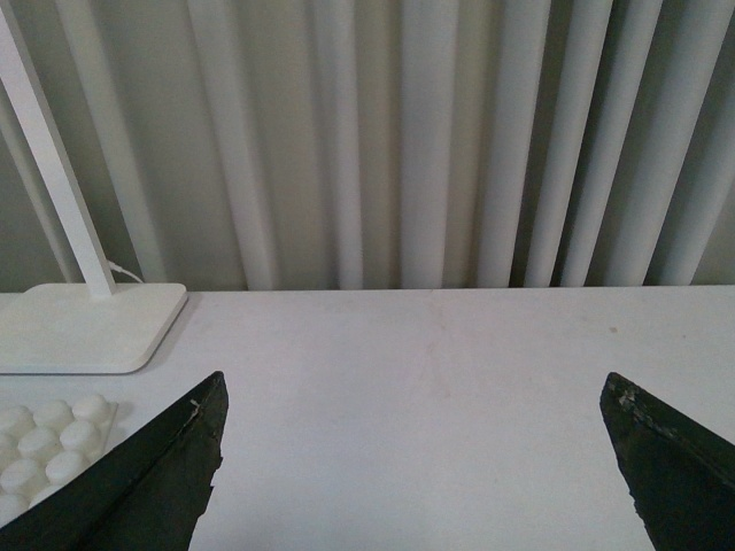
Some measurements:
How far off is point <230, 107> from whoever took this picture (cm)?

51.8 centimetres

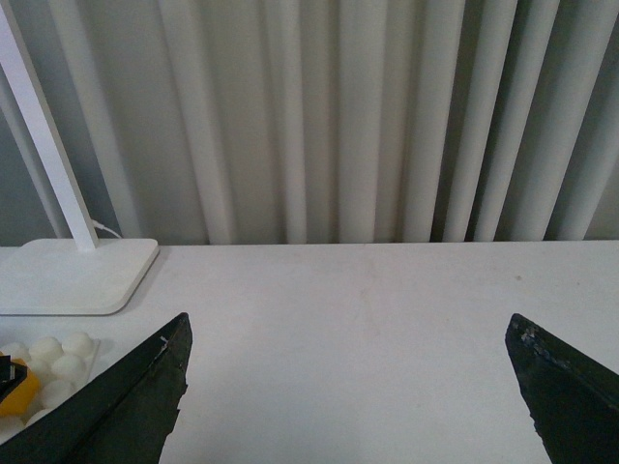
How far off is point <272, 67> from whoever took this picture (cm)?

51.3 centimetres

